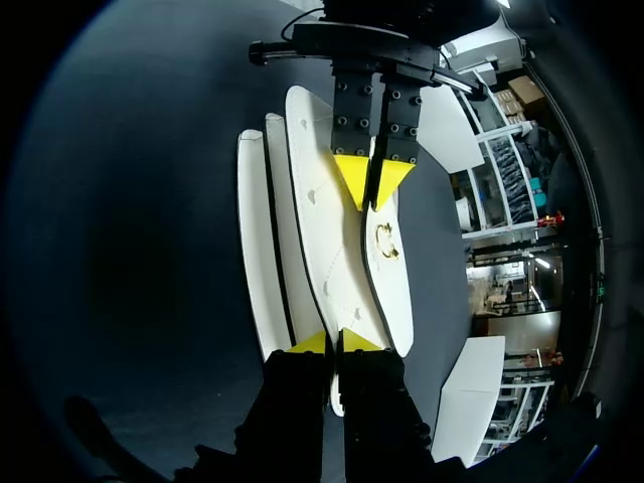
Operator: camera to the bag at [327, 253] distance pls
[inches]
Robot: 4.4 inches
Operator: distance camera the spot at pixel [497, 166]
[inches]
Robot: 72.2 inches
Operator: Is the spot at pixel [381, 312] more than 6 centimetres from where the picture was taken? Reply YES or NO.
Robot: YES
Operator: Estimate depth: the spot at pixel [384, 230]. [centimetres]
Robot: 15.8 centimetres
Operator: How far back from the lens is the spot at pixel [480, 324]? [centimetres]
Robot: 331.3 centimetres
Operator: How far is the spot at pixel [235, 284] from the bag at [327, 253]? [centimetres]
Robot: 6.5 centimetres
